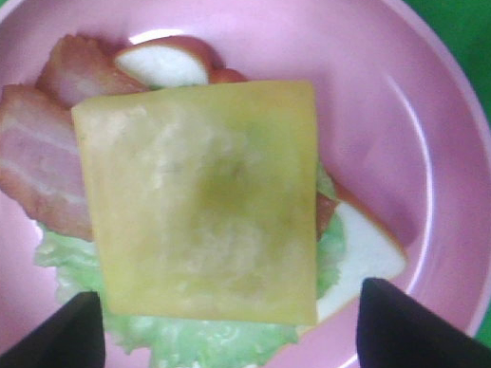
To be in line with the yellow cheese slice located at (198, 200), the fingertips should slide 0.3 inches to the left.
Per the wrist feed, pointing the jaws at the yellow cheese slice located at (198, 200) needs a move up.
